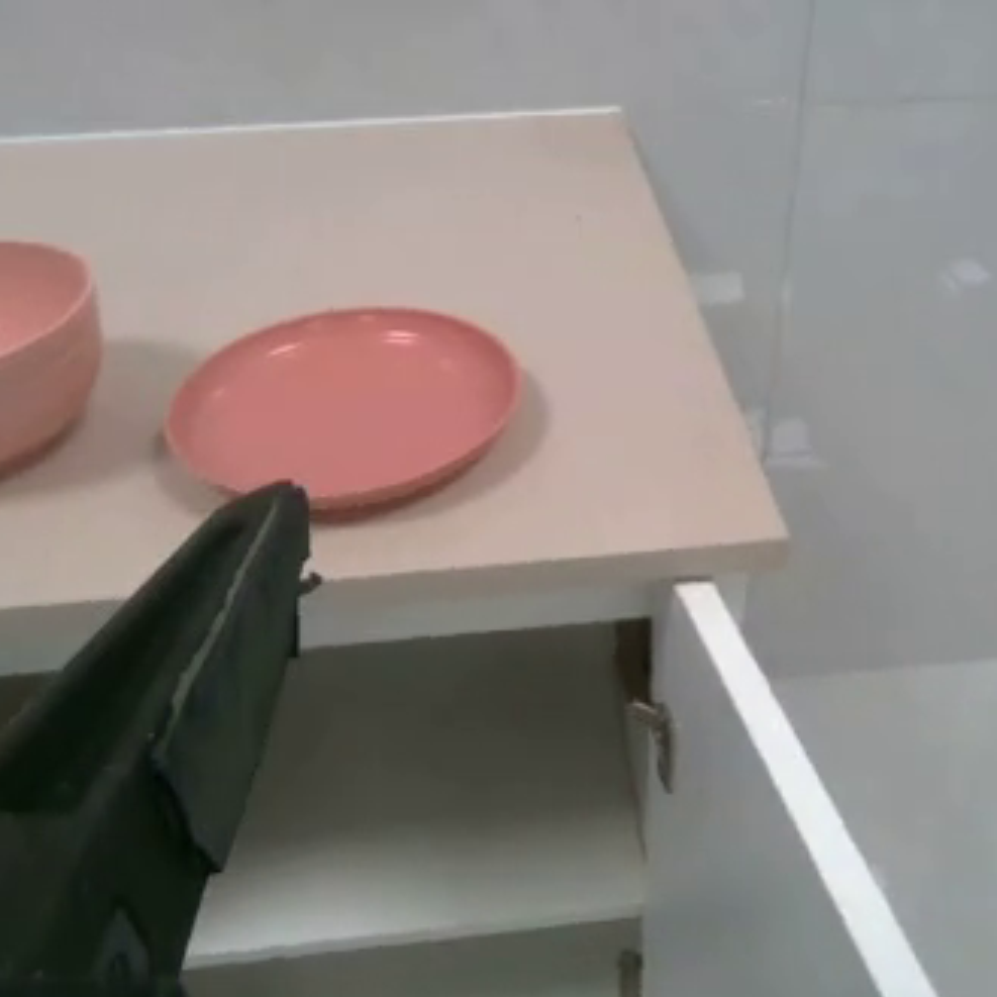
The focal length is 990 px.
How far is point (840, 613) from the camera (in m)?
1.371
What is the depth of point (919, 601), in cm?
137.0
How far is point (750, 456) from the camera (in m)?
0.489
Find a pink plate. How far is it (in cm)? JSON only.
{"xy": [353, 404], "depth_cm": 52.1}
